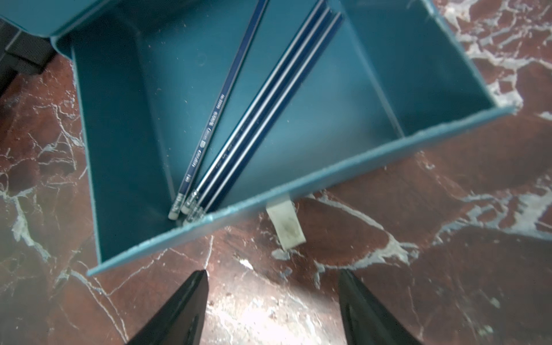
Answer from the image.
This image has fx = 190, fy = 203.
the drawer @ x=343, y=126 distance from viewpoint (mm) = 138
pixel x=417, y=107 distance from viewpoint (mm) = 107
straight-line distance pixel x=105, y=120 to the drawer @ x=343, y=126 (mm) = 159
